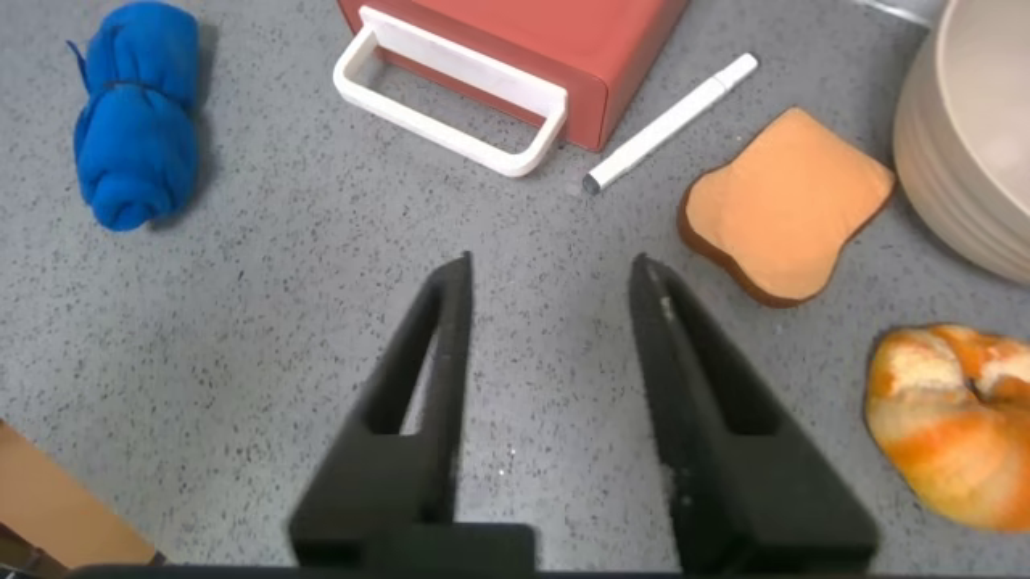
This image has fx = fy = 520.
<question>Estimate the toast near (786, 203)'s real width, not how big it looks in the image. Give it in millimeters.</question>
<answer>83 millimeters</answer>
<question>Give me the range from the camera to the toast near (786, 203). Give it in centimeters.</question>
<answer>31.1 centimeters</answer>
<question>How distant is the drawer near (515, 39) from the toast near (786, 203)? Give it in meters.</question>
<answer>0.185 meters</answer>
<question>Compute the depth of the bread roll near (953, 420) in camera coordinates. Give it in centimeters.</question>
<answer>25.5 centimeters</answer>
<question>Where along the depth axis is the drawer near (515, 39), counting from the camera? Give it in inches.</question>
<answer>11.4 inches</answer>
